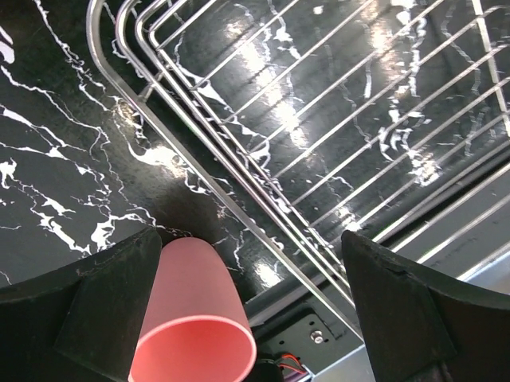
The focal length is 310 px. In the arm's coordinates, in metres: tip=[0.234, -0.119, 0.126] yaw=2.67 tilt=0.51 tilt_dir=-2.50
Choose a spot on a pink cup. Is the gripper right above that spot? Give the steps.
Pink cup: at (195, 336)
Where the gripper would land: (220, 162)
Error right in the image ≈ -0.030 m
Error up in the image ≈ -0.119 m
Image right, in the arm's axes = (cos(yaw), sin(yaw)) = (cos(2.67), sin(2.67)) = (-0.891, 0.454)
Image up, in the arm's axes = (-sin(yaw), cos(yaw)) = (-0.454, -0.891)
Move = error right * image right + error up * image up = -0.030 * (-0.891, 0.454) + (-0.119) * (-0.454, -0.891) = (0.081, 0.092) m
Goal = tip + move = (0.234, -0.119) + (0.081, 0.092) = (0.315, -0.027) m
Length of the move = sqrt(0.081^2 + 0.092^2) = 0.123 m
Lined up (within 0.02 m)? 0.123 >= 0.02, so no
